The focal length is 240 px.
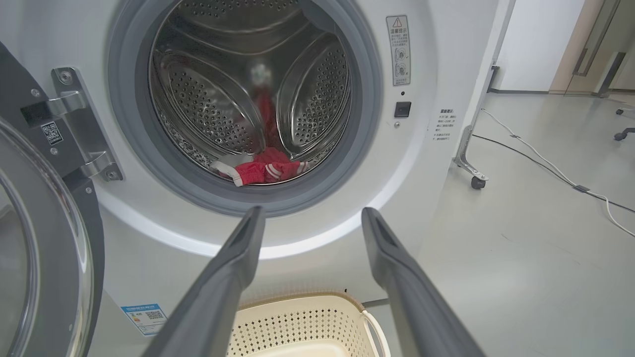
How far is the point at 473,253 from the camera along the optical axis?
0.703m

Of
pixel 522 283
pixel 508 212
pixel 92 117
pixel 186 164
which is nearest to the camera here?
pixel 92 117

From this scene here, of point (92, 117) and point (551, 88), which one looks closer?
point (92, 117)

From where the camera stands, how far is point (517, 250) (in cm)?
71.3

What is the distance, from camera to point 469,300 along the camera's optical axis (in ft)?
1.883

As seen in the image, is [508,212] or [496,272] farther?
[508,212]

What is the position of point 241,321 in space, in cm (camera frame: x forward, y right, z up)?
(41.1, -13.0, -22.1)

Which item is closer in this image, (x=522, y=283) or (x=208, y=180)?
(x=208, y=180)

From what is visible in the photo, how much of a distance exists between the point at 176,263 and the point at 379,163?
13.30 inches

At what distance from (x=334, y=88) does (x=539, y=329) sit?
0.722m

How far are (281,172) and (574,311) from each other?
0.761m

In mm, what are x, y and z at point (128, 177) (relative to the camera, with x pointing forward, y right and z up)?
(299, -239, 19)

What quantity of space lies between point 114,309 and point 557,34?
12.763 feet

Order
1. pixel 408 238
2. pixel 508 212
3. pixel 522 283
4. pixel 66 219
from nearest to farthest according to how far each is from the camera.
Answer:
pixel 66 219 < pixel 408 238 < pixel 522 283 < pixel 508 212

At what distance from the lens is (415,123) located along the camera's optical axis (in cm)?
32.7

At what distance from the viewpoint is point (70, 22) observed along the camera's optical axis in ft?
0.686

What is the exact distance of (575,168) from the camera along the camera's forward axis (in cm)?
117.9

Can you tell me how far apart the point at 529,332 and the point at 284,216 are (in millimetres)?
595

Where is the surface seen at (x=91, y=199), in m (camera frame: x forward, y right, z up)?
(0.253, -0.245, -0.007)

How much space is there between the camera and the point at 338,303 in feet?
1.416

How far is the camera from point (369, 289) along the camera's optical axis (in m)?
0.503

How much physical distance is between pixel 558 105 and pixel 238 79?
3.284 m

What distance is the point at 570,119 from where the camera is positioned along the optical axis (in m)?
1.953
